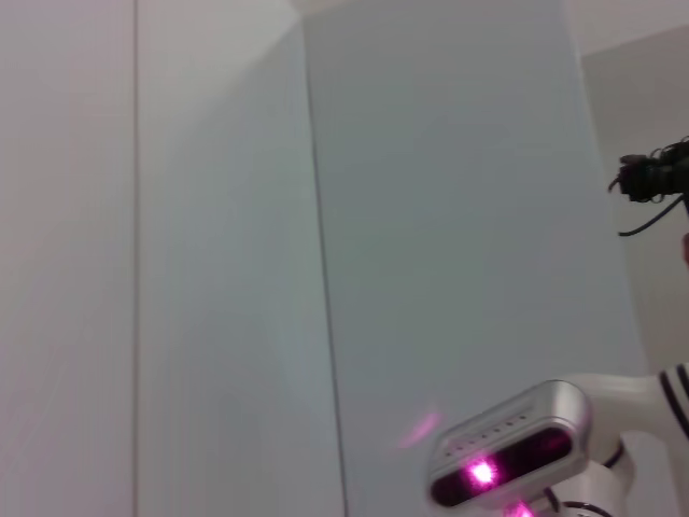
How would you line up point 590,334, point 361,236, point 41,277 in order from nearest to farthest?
1. point 41,277
2. point 590,334
3. point 361,236

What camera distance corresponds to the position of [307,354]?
848 millimetres

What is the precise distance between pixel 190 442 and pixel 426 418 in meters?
0.339

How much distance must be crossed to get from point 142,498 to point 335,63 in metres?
0.713

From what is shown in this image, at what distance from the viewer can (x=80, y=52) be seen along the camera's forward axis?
562 millimetres

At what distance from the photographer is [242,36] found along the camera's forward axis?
2.828ft

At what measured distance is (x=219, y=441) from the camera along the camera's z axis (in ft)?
2.103

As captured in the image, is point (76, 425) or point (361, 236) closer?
point (76, 425)

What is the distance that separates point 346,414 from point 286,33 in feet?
1.868

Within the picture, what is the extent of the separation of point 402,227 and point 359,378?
21.5cm

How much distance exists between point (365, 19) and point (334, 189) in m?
0.272

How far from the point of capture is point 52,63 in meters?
0.529

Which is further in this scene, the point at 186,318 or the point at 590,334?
the point at 590,334

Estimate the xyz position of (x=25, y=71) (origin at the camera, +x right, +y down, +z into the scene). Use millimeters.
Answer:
(-236, -144, 501)

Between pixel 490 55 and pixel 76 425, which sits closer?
pixel 76 425

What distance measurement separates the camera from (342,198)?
0.957 metres

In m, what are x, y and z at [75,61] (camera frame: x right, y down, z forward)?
(-0.219, -0.167, 0.555)

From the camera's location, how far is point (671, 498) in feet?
2.338

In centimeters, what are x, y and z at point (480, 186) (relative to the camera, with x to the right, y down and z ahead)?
(19.0, -9.9, 87.3)

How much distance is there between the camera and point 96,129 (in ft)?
1.849

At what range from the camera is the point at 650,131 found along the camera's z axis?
1.461m

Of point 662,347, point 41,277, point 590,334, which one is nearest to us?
point 41,277

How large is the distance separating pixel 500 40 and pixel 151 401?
2.190 ft
